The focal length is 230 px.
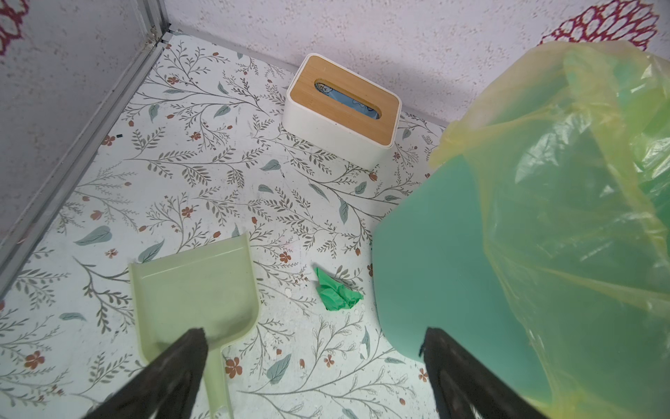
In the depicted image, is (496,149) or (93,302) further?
(93,302)

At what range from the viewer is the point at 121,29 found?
393mm

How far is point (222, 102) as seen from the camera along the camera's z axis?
15.18 inches

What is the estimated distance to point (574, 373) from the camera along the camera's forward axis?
0.11 metres

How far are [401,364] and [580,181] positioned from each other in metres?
0.28

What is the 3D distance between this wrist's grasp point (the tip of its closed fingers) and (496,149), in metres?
0.14

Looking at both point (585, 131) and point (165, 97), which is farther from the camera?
point (165, 97)

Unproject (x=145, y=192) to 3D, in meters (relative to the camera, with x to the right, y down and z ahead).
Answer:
(-0.218, -0.019, 0.303)

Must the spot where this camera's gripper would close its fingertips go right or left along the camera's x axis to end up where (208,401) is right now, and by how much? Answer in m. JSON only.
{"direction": "left", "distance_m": 0.108}

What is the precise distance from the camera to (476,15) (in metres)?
0.38

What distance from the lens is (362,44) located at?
0.44 m

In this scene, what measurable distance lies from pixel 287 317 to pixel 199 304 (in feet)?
0.34

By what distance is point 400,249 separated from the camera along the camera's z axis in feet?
0.88

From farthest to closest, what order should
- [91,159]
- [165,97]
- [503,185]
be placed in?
[165,97]
[91,159]
[503,185]

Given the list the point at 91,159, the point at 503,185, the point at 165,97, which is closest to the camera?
the point at 503,185

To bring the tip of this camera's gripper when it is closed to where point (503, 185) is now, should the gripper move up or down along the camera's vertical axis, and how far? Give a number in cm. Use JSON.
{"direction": "up", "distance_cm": 6.2}

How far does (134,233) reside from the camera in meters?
0.28

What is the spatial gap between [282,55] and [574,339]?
54.0 cm

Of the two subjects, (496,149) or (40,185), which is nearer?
(496,149)

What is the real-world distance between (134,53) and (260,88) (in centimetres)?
24.3

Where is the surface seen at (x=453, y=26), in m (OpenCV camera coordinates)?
(0.236, -0.289, 0.397)

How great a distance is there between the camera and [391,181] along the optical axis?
0.41 meters

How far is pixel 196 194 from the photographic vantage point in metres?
0.32

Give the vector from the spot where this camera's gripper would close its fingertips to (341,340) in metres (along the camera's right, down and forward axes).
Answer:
(0.034, 0.104, 0.201)

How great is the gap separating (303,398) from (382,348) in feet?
0.37

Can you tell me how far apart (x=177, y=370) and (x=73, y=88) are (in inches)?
17.43

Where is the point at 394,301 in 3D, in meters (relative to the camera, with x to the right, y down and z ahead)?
(0.093, 0.102, 0.272)
